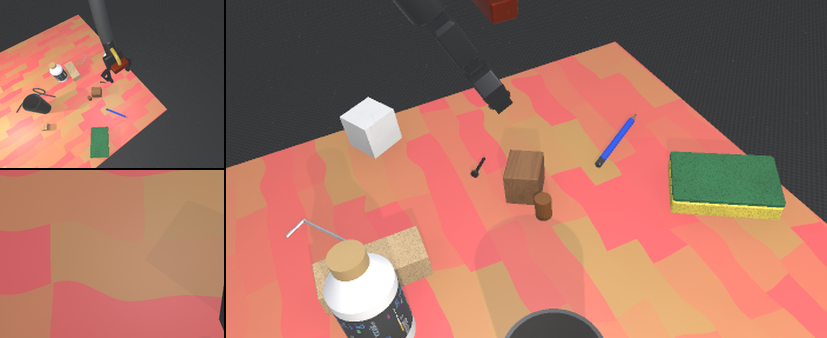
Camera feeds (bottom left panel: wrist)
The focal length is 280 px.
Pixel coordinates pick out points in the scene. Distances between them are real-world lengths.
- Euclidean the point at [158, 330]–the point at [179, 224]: 2.5 in
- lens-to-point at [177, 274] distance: 6.2 in
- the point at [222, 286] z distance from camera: 6.1 in
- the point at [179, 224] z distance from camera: 6.2 in
